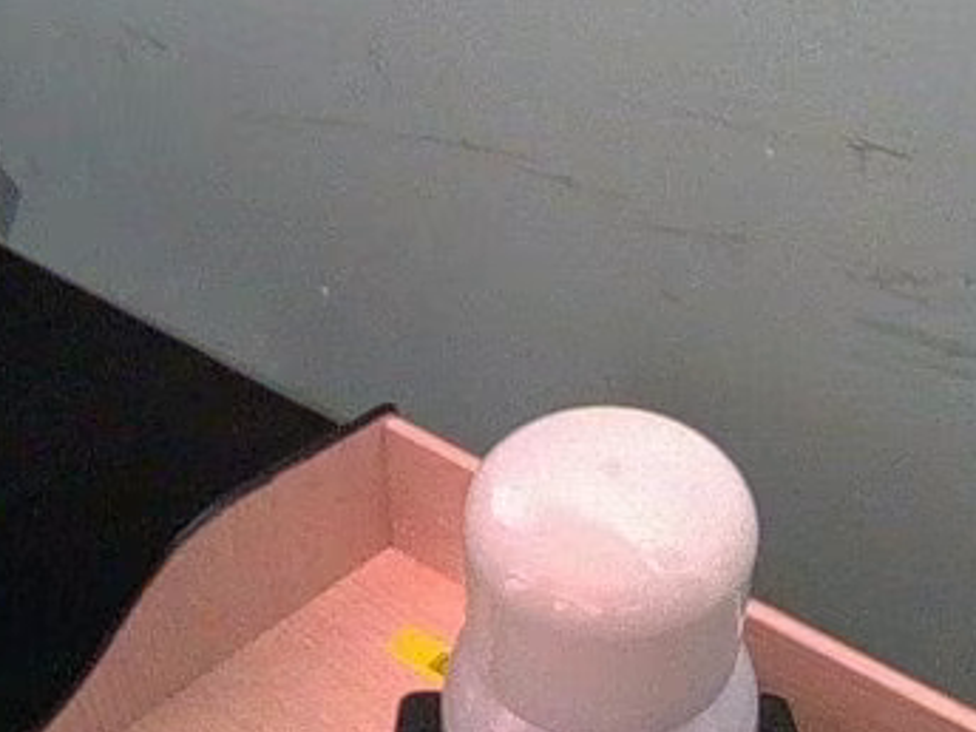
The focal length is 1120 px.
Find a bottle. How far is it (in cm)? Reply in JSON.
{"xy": [597, 690], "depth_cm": 12.3}
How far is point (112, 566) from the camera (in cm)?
50.9
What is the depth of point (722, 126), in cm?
38.5
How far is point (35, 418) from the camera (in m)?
0.607
